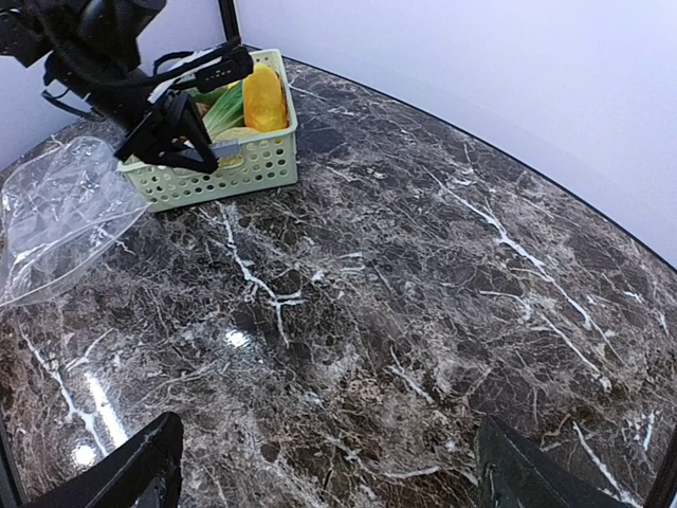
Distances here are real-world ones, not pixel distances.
* **Distance (pixel (x=39, y=435), pixel (x=166, y=264)):** 23.5 centimetres
* **pixel (x=509, y=406) distance to camera:** 25.8 centimetres
* **range to pixel (x=197, y=474):** 23.9 centimetres
* **pixel (x=39, y=435) distance to camera:** 24.8 centimetres
